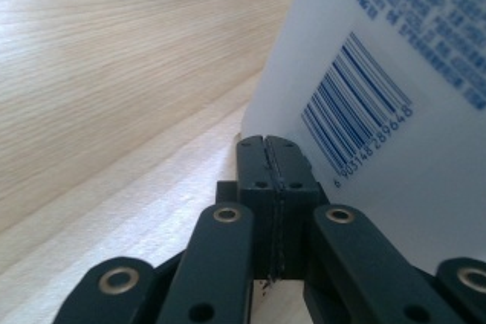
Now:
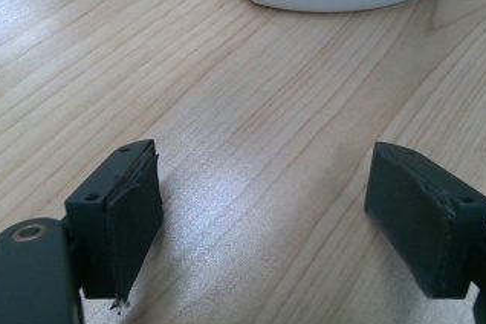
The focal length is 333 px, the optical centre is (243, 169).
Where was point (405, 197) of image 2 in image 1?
on the gripper
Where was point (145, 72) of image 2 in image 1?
hidden
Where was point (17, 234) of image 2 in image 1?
on the gripper
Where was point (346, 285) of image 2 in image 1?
out of view
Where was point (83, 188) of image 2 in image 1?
on the gripper
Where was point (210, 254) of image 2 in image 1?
out of view
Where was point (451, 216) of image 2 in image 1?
on the gripper
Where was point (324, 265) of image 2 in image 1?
out of view
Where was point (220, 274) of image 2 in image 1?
out of view
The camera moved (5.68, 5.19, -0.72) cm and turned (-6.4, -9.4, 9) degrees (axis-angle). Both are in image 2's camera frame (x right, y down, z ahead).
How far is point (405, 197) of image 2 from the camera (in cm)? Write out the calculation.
In image 1: it moves with the camera, so can't triangulate
Depth ≈ 7.3 cm
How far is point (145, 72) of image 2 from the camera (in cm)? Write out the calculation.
In image 1: hidden, so can't triangulate
Depth ≈ 12.9 cm
